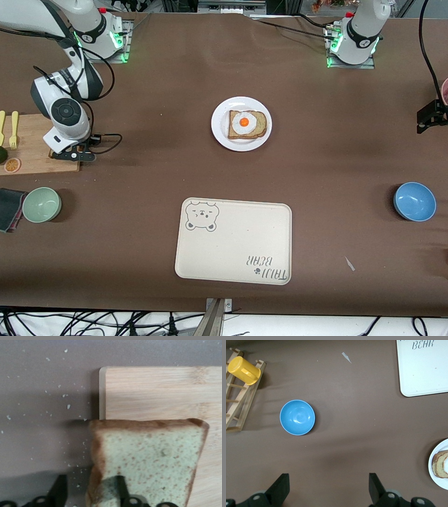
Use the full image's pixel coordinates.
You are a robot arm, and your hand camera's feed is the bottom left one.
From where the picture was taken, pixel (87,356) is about 5.8 in away.
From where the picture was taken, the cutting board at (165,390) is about 6.6 in away.
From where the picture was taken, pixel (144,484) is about 6.5 in away.
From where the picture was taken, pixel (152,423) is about 6.4 in away.
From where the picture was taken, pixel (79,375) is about 5.9 in away.
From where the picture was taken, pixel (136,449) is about 5.9 in away.
